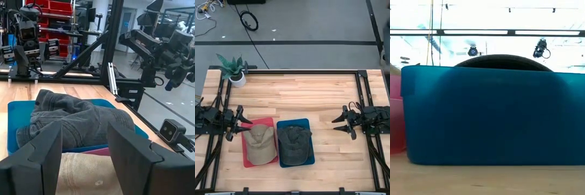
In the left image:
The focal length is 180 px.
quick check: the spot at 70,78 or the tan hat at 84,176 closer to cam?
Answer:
the tan hat at 84,176
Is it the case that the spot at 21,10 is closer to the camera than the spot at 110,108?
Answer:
no
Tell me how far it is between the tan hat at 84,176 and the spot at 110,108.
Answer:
around 21.5 centimeters
